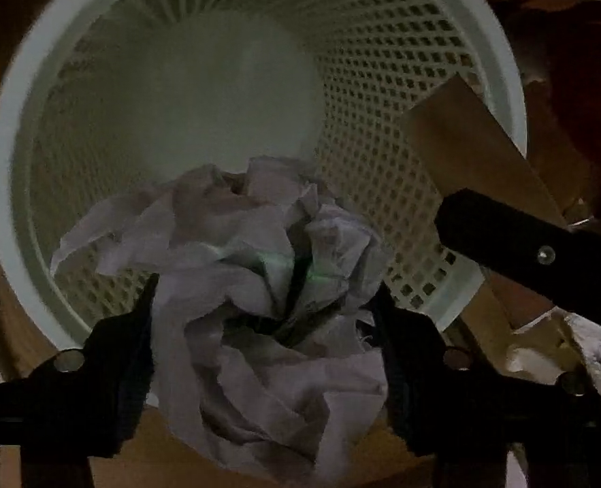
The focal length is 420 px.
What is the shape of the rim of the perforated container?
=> The rim of the container is round.
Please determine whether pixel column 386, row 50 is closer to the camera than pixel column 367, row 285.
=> no
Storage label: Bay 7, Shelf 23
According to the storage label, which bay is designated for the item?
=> The label designates Bay 7.
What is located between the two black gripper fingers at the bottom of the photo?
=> A crumpled, pale, sheet-like item is located between the gripper fingers.
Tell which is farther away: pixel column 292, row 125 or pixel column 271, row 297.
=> Looks like pixel column 292, row 125.
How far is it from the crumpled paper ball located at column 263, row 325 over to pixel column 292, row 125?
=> About 269 mm, straight-line.
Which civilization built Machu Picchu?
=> Machu Picchu was built by the Inca civilization.
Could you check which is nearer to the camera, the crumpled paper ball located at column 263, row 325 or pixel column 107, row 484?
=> I'd say the crumpled paper ball located at column 263, row 325.
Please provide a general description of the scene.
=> The dimly lit scene shows a black gripper with a crumpled, pale item at a whitish container with perforated sides. A flat brown piece lies to the right, and some pale, wrinkled material is partly visible at the right edge.
